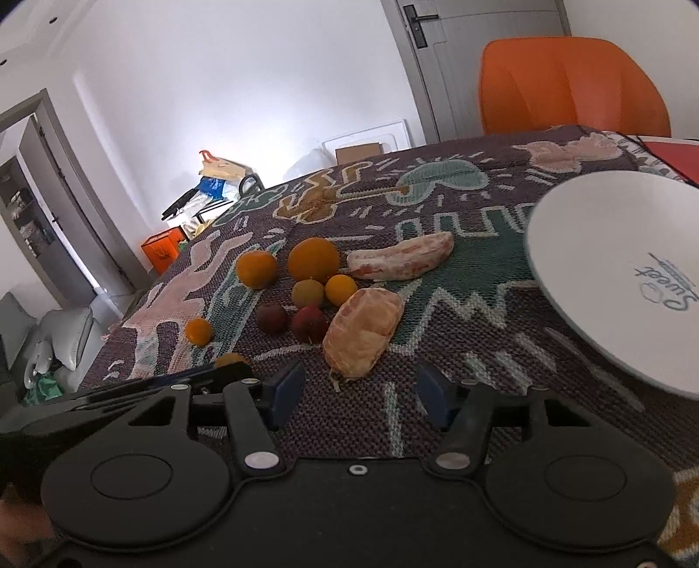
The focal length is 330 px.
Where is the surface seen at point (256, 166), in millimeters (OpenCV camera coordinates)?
(-614, -730, 1791)

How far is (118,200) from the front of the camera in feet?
6.69

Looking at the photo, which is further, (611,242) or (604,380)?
(611,242)

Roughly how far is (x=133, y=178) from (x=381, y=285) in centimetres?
259.8

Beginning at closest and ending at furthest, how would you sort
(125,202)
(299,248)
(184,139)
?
(299,248) → (184,139) → (125,202)

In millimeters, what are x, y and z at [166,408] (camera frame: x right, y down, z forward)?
(-55, 35, 78)

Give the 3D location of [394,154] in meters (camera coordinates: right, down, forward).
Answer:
(0.055, -0.205, 0.465)

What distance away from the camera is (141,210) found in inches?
85.22

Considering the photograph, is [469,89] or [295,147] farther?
[295,147]

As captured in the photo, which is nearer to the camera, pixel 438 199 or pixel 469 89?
pixel 438 199

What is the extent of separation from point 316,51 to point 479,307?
1.64 meters

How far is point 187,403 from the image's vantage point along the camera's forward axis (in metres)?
0.08

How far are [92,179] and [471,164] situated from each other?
109.68 inches

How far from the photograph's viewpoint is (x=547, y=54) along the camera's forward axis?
1.606ft

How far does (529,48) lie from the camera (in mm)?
494

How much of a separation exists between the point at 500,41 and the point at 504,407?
75.7 cm

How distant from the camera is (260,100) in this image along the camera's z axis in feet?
4.95

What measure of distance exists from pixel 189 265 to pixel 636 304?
48.4 centimetres

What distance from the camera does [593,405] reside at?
0.12 m

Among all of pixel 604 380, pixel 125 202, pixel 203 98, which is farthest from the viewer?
pixel 125 202

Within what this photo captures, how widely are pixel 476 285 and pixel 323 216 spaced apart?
0.692 feet

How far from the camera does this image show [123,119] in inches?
63.86

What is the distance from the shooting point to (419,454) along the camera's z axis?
13.8cm
